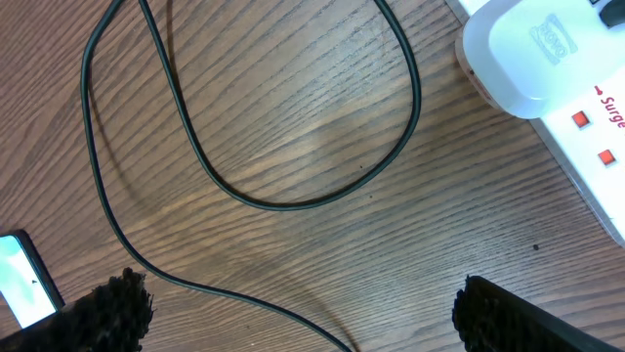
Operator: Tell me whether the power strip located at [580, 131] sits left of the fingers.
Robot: nope
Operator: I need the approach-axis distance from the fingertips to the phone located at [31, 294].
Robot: approximately 17.3 cm
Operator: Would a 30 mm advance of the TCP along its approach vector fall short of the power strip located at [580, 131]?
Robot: yep
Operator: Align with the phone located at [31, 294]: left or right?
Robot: left
